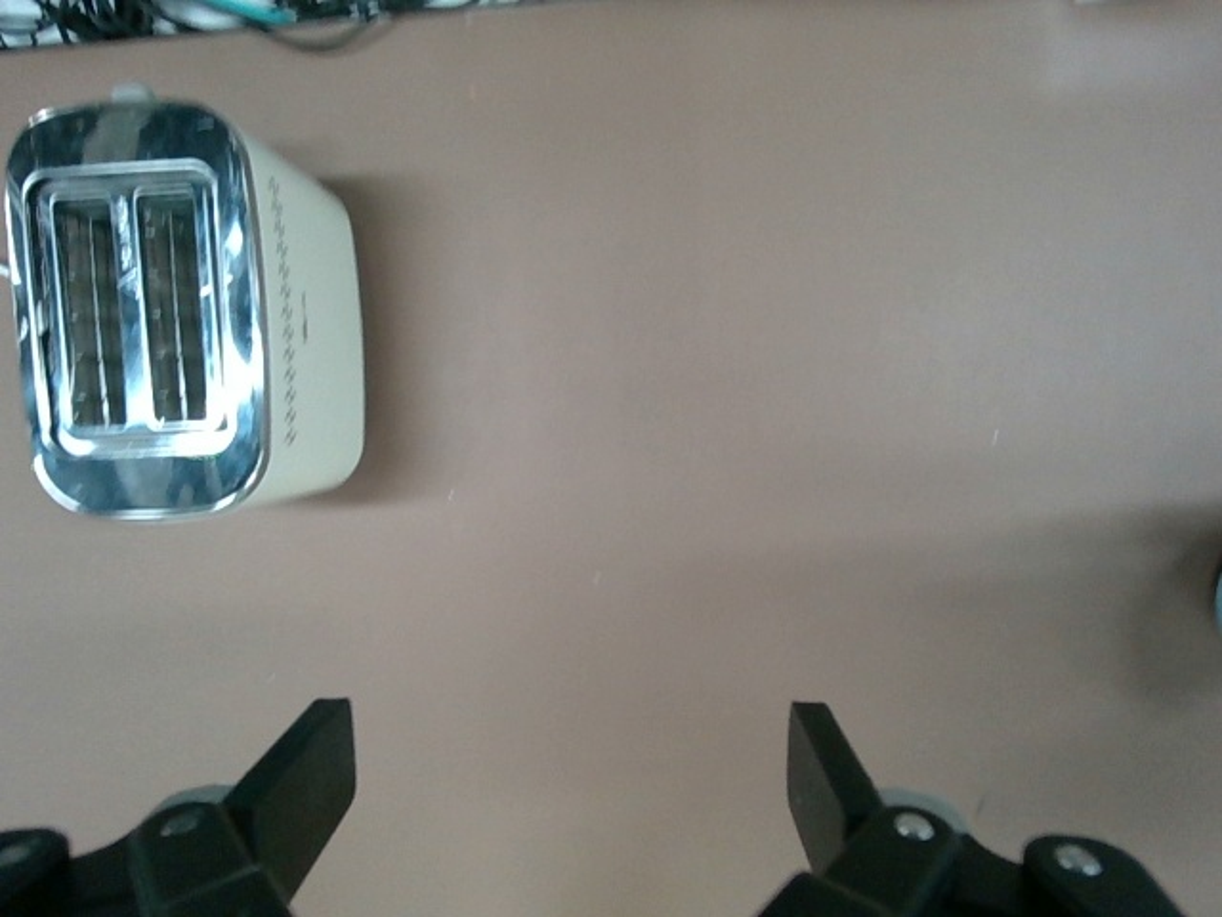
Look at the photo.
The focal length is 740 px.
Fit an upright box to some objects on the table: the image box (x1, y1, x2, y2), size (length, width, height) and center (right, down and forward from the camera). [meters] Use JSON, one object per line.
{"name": "white chrome toaster", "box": [6, 94, 365, 520], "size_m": [0.242, 0.161, 0.176], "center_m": [-0.275, -0.091, 0.526]}

